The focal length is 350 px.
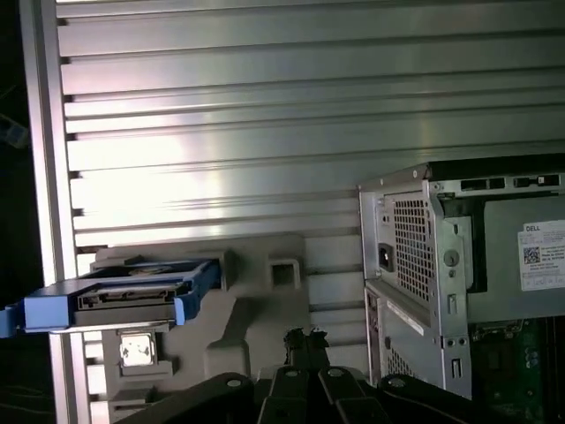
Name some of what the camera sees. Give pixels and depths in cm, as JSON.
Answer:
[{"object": "grey fixture", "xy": [255, 305], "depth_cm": 36.5}, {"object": "disk", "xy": [120, 296], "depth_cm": 21.6}]

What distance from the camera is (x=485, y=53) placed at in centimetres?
37.3

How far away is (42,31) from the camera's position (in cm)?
35.9

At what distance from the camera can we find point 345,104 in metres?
0.369

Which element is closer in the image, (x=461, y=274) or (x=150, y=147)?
(x=461, y=274)

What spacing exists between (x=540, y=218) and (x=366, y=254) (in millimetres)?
167

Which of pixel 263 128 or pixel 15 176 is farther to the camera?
pixel 15 176

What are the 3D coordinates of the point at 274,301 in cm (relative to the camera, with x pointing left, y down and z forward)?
(0.9, 8.9, 36.6)

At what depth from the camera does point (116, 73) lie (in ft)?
1.190

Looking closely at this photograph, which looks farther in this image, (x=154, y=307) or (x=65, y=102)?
(x=65, y=102)

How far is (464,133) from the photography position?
1.227ft

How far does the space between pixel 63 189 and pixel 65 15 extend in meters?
0.181

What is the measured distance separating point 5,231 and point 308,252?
4.046 ft

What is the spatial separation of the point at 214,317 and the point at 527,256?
10.97 inches

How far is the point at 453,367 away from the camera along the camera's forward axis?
0.202m

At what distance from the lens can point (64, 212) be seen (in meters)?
0.364

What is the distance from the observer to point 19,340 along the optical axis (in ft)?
3.877

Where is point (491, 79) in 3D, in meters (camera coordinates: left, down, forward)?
(-0.226, -0.148, 0.374)
